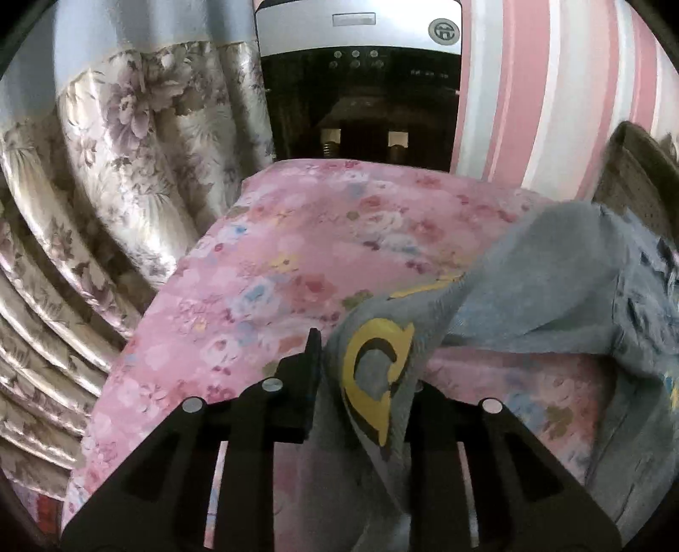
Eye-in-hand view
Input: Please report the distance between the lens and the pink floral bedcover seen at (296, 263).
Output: 209 millimeters
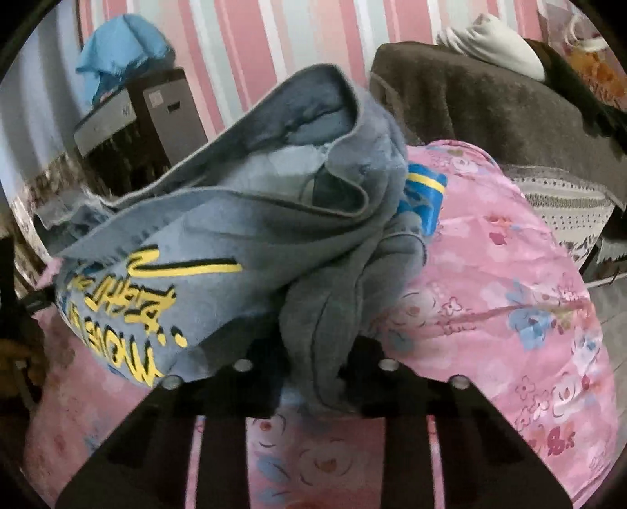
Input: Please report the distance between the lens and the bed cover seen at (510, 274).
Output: 143 millimeters
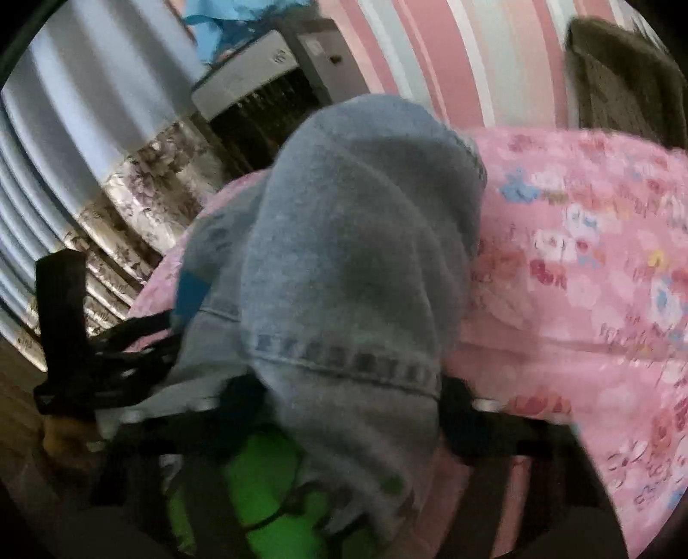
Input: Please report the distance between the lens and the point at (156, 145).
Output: 547 millimeters
